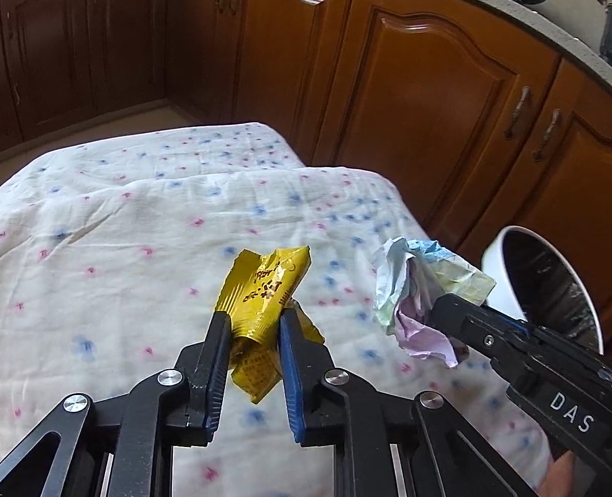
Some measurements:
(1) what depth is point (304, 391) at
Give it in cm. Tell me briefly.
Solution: Approximately 7.7 centimeters.
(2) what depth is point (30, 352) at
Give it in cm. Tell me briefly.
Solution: Approximately 12.8 centimeters.
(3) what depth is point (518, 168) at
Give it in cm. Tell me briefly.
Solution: Approximately 48.7 centimeters.
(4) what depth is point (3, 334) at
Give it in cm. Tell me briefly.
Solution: Approximately 12.6 centimeters.
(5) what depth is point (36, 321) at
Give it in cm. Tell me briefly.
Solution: Approximately 14.2 centimeters.
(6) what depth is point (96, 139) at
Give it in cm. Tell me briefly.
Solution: Approximately 102.1 centimeters.
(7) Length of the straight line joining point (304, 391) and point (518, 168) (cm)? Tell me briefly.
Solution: That's roughly 60.8 centimeters.
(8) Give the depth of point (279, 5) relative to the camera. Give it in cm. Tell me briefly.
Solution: Roughly 65.2 centimeters from the viewpoint.
